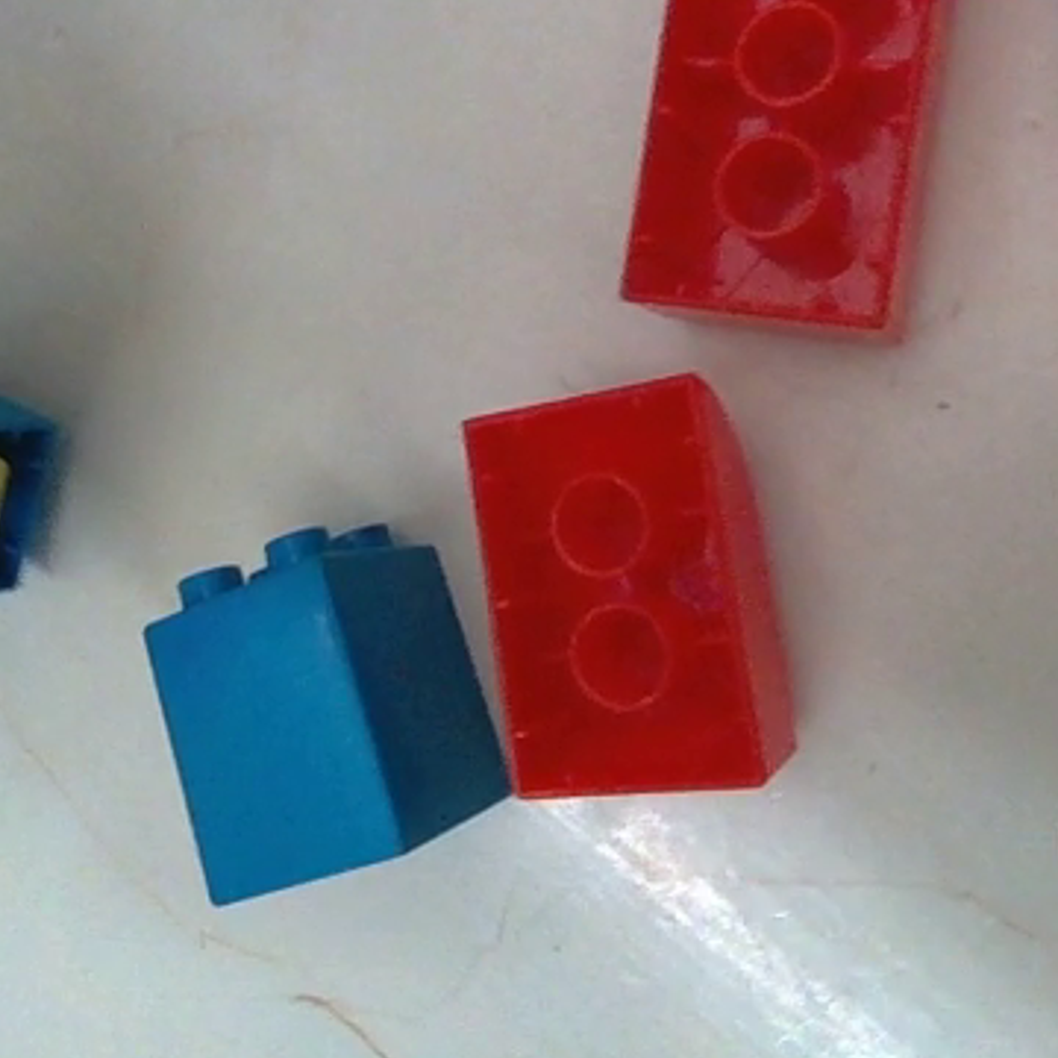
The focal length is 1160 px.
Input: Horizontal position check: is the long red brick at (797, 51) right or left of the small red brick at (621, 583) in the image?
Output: Right.
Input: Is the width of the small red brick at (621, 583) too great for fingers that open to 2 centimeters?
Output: Yes.
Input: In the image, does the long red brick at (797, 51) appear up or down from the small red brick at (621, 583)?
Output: Up.
